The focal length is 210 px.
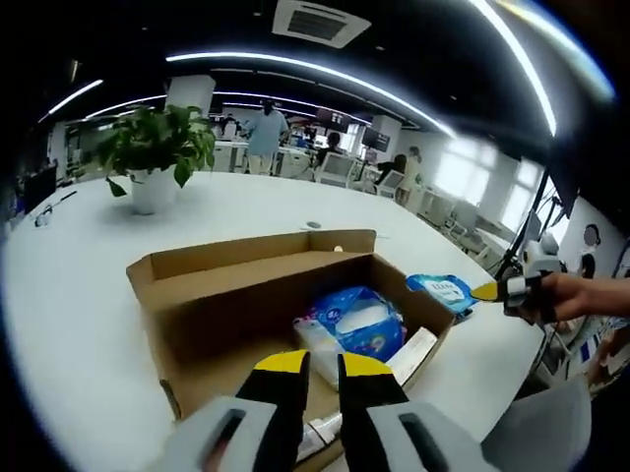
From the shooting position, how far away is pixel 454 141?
3.686 metres

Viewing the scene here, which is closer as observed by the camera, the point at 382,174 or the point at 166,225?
the point at 166,225

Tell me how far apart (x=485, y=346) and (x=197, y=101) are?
572.2 cm

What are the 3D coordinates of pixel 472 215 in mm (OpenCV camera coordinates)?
(2189, -574, 2460)

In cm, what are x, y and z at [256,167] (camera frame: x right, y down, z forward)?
(-91.0, -117.2, 251.6)

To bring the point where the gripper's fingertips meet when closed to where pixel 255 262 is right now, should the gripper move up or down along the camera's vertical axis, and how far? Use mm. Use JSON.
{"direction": "up", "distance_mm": 38}

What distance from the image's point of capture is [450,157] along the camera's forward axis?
12.689ft

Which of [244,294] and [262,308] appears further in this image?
[262,308]

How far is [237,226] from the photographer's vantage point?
1.490ft

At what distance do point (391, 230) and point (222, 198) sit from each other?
0.576 metres

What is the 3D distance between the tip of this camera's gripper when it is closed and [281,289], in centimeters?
10.0

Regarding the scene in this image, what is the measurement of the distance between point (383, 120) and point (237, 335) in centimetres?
597.9

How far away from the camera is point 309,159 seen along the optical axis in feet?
9.231

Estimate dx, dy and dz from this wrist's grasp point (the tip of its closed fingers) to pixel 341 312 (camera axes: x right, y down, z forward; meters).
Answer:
(0.022, 0.016, 0.107)

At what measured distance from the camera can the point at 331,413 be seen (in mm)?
168

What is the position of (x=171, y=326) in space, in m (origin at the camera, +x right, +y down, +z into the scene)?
(-0.134, 0.064, 0.138)

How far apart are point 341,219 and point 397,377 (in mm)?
541

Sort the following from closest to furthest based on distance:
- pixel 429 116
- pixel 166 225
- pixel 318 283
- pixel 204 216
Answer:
pixel 318 283
pixel 166 225
pixel 204 216
pixel 429 116

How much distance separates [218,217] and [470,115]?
15.823ft

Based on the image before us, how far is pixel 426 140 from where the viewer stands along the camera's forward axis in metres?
4.367

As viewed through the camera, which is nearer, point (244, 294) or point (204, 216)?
point (244, 294)

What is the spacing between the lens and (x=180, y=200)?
20.24 inches

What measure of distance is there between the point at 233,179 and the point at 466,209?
10.547 ft

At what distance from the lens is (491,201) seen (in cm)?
308.9

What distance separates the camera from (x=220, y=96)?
3712 mm

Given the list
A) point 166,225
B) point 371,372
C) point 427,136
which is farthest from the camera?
point 427,136

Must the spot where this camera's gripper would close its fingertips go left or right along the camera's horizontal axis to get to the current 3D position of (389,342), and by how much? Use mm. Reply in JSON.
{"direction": "right", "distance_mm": 77}
